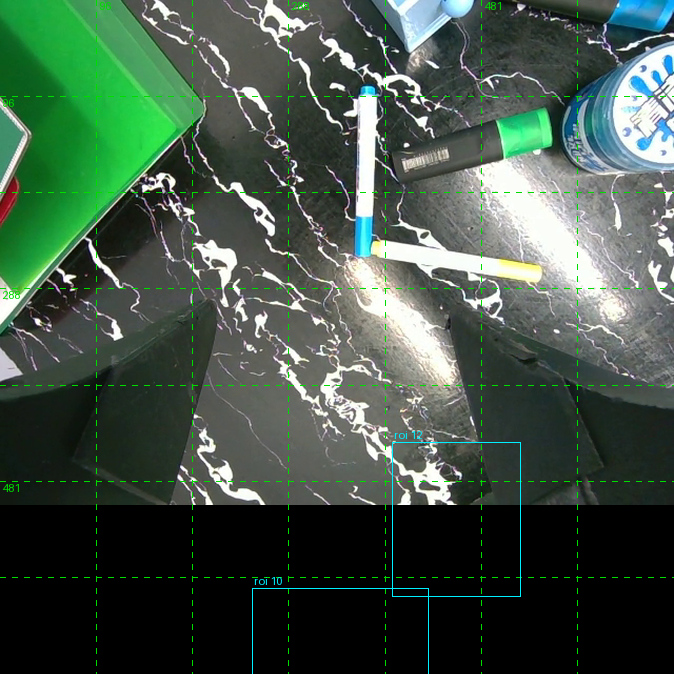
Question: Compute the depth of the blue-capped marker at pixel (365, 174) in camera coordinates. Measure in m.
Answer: 0.301m from the camera.

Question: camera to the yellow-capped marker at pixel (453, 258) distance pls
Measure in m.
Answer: 0.305m or so.

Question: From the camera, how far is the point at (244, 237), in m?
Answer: The camera is 0.333m from the point at (244, 237).

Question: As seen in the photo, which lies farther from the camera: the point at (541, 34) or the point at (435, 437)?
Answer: The point at (435, 437), it's more distant.

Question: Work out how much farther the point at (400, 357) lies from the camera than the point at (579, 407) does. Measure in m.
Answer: The point at (400, 357) is 0.255m farther back.

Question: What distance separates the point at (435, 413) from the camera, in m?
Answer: Somewhere near 0.330m.

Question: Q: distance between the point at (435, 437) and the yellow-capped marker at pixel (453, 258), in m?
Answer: That's roughly 0.149m.

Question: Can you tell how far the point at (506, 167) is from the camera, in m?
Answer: I'd say 0.291m.

